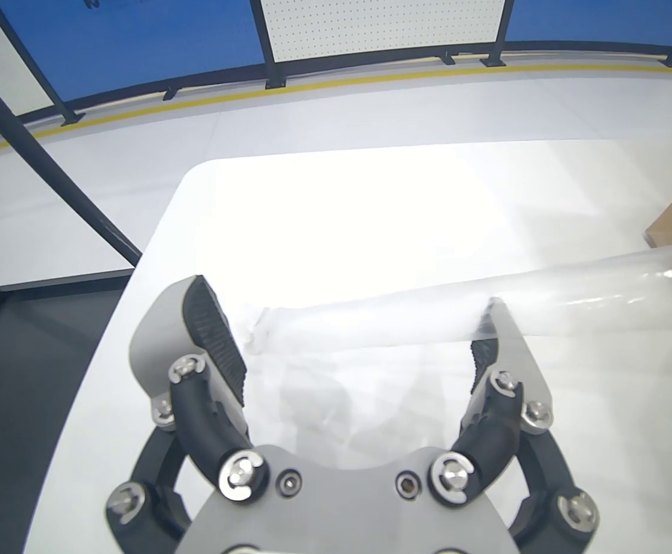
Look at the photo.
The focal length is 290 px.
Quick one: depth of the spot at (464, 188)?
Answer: Around 26.2 cm.
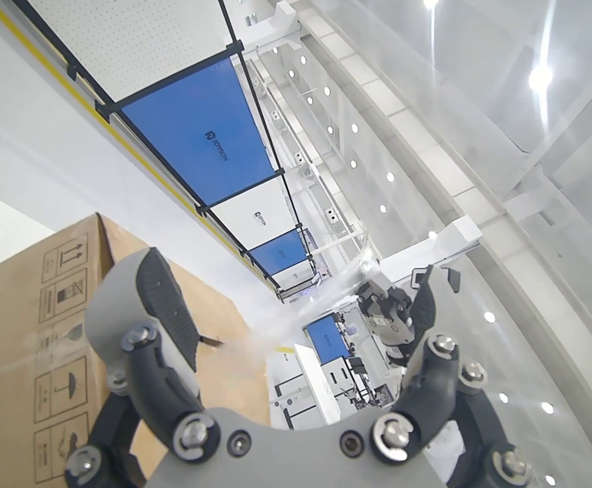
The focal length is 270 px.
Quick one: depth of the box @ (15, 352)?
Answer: Around 20.2 cm.
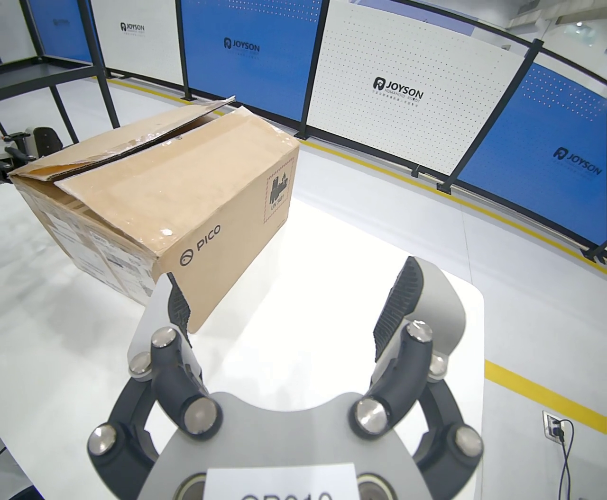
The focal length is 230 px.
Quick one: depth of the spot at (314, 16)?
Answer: Around 169.5 cm.
